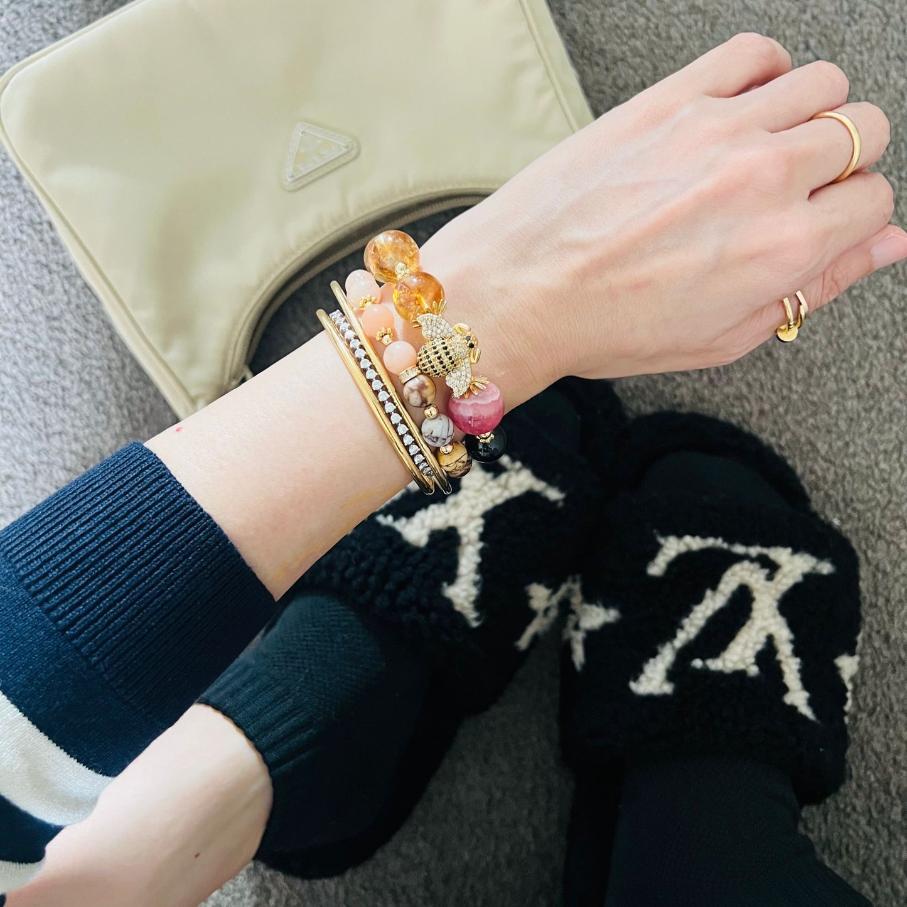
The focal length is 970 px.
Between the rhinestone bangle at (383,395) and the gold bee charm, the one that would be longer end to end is the rhinestone bangle.
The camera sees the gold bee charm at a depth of 246 millimeters.
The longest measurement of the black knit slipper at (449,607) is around 215 millimeters.
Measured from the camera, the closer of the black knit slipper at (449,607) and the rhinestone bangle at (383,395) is the rhinestone bangle.
